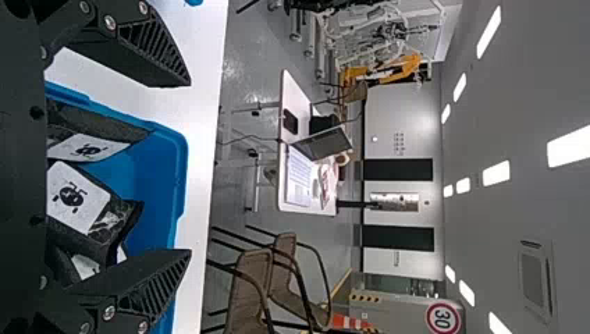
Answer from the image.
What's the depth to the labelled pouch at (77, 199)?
Depth: 0.326 m.
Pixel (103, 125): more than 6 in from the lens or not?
yes
